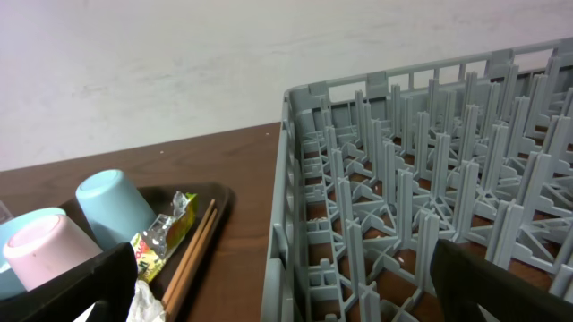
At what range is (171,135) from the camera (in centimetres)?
63.7

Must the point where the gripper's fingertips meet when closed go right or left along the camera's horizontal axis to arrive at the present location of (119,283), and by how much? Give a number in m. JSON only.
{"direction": "left", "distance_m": 0.051}

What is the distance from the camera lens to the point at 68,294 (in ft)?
0.231

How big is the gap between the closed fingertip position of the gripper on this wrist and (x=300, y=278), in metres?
0.145

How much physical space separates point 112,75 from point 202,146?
227mm

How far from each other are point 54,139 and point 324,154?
617mm

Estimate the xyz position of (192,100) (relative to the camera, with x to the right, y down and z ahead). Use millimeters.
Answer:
(-186, -121, 595)

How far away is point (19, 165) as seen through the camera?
0.691m

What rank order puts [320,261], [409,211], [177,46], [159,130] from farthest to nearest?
[159,130], [177,46], [320,261], [409,211]

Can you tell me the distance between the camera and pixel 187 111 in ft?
1.994

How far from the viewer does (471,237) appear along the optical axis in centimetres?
27.0

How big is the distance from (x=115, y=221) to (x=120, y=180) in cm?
5.1

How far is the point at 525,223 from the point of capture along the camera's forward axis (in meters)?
0.262

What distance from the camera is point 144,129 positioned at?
63.1cm

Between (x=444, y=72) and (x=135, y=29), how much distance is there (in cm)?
56.5

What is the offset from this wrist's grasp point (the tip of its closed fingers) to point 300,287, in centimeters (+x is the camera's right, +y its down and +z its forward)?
(1.3, 6.4, 12.9)

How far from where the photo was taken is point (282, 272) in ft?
0.582

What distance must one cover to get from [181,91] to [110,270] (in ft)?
1.813

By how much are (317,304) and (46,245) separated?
0.251 meters

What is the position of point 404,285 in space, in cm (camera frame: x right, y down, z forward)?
(10.1, 10.6, 24.3)

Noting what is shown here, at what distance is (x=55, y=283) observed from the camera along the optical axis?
0.074 m

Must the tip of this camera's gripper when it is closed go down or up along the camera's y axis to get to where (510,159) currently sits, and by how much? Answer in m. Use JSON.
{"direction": "up", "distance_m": 0.035}

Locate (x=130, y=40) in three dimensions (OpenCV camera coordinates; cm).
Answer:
(-28.8, -22.4, 54.1)

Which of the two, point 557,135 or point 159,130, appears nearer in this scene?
point 557,135

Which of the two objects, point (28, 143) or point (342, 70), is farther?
point (28, 143)

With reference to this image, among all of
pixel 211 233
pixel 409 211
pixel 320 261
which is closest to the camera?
pixel 409 211

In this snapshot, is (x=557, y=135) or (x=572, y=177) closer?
(x=557, y=135)
